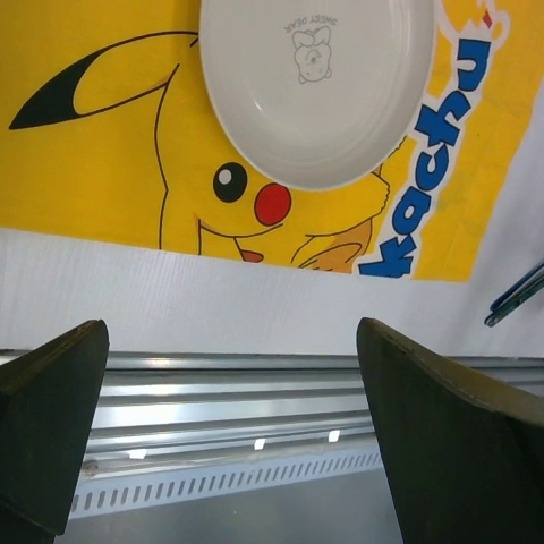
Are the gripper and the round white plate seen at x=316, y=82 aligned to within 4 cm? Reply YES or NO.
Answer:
NO.
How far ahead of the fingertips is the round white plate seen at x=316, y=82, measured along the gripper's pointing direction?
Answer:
Something like 242 mm.
